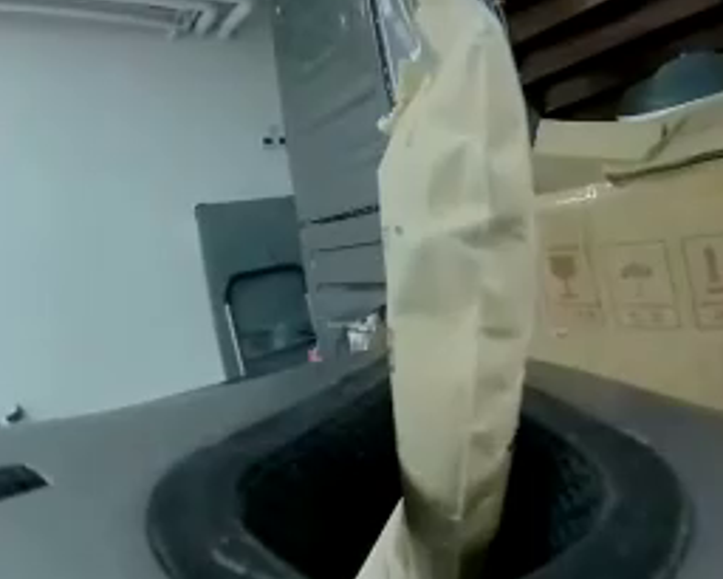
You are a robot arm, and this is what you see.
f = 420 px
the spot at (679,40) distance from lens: 1.5 metres
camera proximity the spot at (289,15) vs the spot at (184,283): the spot at (289,15)
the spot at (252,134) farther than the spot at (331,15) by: 1.7 metres
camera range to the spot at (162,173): 2.4 metres
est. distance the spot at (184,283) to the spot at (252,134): 1.0 metres
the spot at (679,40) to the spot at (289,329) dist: 2.7 metres
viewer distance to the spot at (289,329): 2.6 metres
